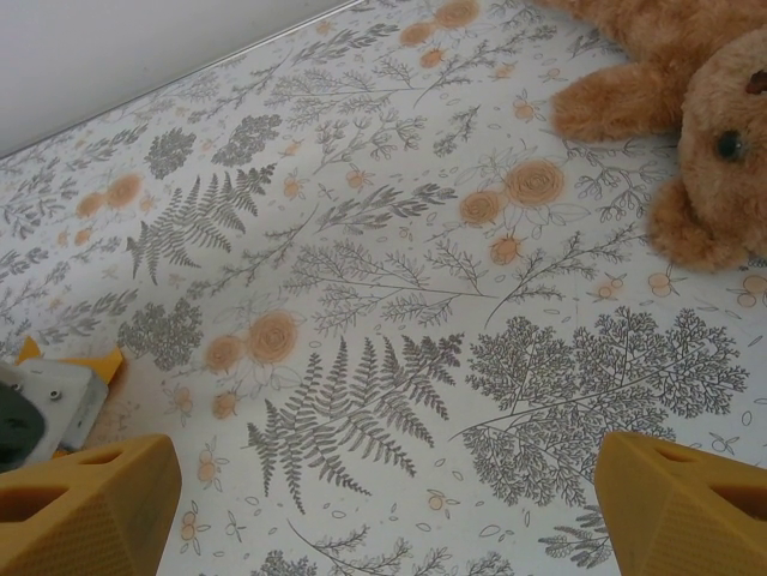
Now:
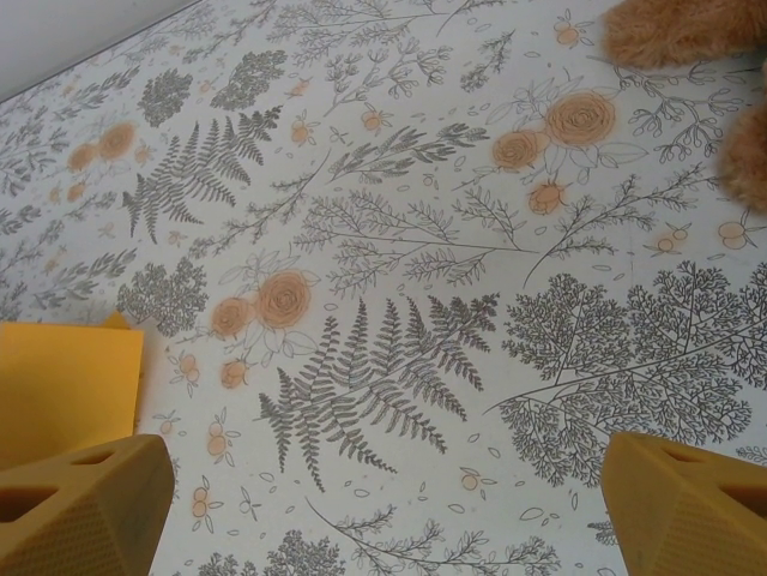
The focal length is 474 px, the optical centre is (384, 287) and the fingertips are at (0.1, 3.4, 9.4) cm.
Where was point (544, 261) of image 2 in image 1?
[503, 305]
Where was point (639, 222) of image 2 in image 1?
[583, 272]
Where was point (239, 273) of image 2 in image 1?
[232, 312]
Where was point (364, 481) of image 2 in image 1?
[341, 503]
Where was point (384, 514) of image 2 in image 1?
[358, 533]
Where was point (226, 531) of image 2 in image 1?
[212, 552]
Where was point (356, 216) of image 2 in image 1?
[340, 263]
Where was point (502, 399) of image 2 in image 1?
[465, 427]
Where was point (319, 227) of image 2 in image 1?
[306, 272]
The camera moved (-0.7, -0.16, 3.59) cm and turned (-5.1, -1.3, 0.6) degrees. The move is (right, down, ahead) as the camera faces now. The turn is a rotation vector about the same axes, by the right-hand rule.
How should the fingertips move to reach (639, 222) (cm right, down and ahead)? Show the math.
Match in image 1: (583, 272)
Lens distortion: small
With the camera's turn undone = (583, 272) rotated by (5.1, 1.3, -0.6) degrees = (597, 227)
Shift in x = 597 − 639 = -42 px
Pixels from centre = 597 − 384 = 213 px
Depth = (focal length × move right − pixels from centre × move ahead) / shift = (474 × (-0.7) − 213 × 3.59) / (-42) = (-331.8 − 764.67) / (-42) = -1096.47 / (-42) = 26.1 cm
Right of the camera = (x − centre x) × depth / focal length = (639 − 384) × 26.1 / 474 = 14.0 cm
Down from the camera = (y − centre y) × depth / focal length = (222 − 287) × 26.1 / 474 = -3.6 cm
Offset = (right, down, depth) − fingertips = (14.0, -3.6, 26.1) − (0.1, 3.4, 9.4) = (13.9, -7.0, 16.7) cm
Is that point where the fingertips would close? no
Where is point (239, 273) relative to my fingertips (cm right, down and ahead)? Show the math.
Match in image 1: (232, 312)
Lens distortion: small
With the camera's turn undone = (232, 312) rotated by (5.1, 1.3, -0.6) degrees = (244, 271)
Shift in x = 244 − 239 = 5 px, too small to triangulate
Depth by eye ≈ 33.0 cm
Right of the camera = (x − centre x) × depth / focal length = (239 − 384) × 33.0 / 474 = -10.1 cm
Down from the camera = (y − centre y) × depth / focal length = (273 − 287) × 33.0 / 474 = -1.0 cm
Offset = (right, down, depth) − fingertips = (-10.1, -1.0, 33.0) − (0.1, 3.4, 9.4) = (-10.2, -4.4, 23.6) cm
Is that point where the fingertips would close? no
